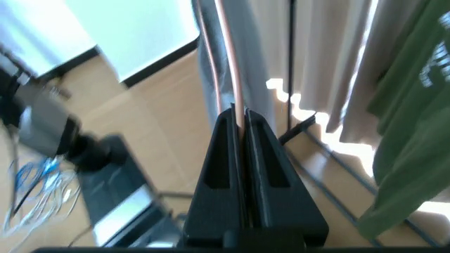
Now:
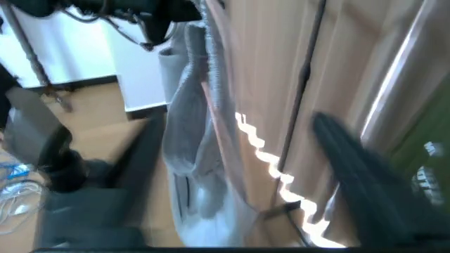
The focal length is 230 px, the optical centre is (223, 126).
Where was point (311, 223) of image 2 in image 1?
[327, 132]
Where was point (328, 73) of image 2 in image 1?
out of view
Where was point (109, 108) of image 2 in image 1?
[103, 83]
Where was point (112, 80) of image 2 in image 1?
[92, 54]
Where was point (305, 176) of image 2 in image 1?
[315, 89]
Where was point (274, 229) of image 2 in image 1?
[295, 148]
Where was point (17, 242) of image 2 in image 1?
[78, 220]
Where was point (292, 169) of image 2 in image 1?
[300, 88]
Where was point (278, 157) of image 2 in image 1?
[283, 82]
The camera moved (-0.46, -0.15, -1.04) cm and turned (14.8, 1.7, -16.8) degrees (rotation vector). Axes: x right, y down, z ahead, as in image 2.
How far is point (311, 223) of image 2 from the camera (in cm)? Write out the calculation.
Same point in image 1: (327, 132)
Lens distortion: small
Without the rotation = (327, 132) rotated by (-14.8, -1.7, 16.8) degrees = (309, 223)
Shift in x = 309 - 311 = -2 px, too small to triangulate
Depth ≈ 113.5 cm
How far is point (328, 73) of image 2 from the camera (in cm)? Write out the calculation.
Same point in image 1: out of view, so can't triangulate
Depth ≈ 80.8 cm
